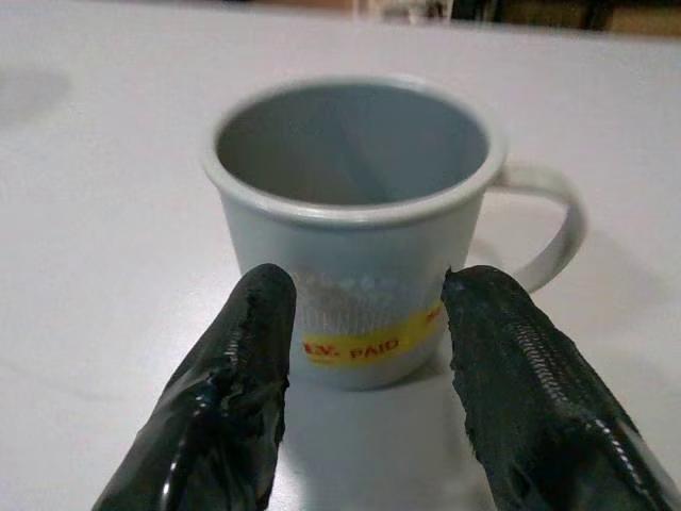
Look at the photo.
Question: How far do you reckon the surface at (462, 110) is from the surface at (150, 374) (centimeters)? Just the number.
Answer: 13.6

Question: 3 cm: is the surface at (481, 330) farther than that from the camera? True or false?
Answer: true

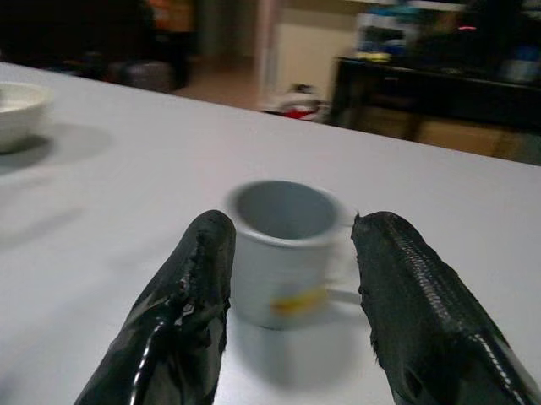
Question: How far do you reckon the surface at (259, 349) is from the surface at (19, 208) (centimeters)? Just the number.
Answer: 27.3

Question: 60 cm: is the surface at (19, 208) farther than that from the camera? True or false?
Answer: false

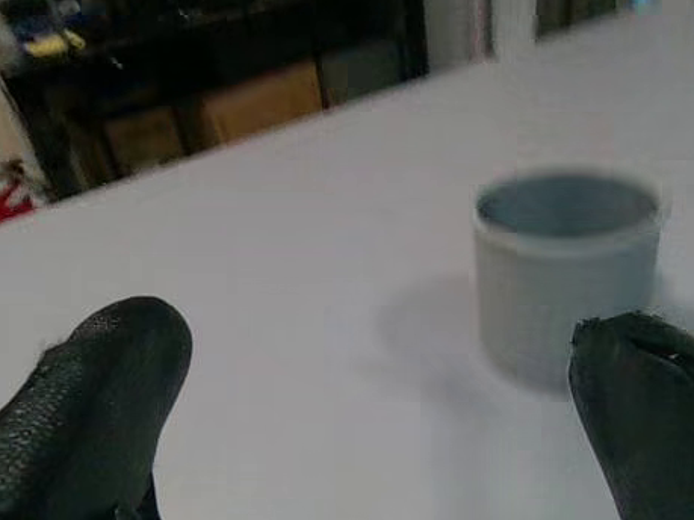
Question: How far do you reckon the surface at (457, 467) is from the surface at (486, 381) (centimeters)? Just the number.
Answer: 5.3

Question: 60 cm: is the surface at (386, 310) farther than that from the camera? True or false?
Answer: false

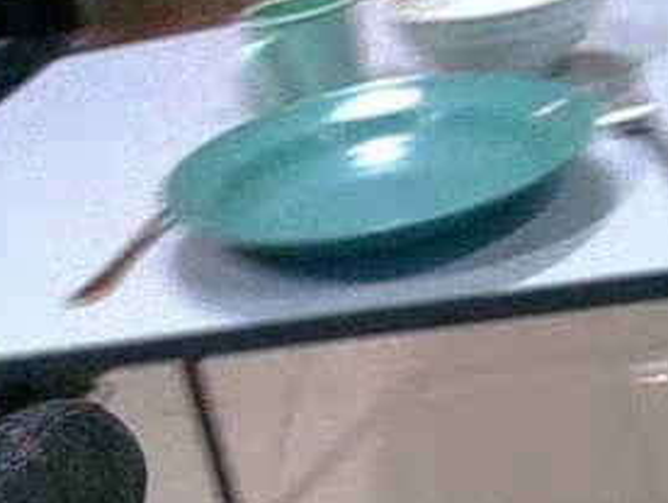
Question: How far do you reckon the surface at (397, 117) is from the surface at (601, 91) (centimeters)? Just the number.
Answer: 15.3

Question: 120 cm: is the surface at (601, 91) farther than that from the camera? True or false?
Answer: false

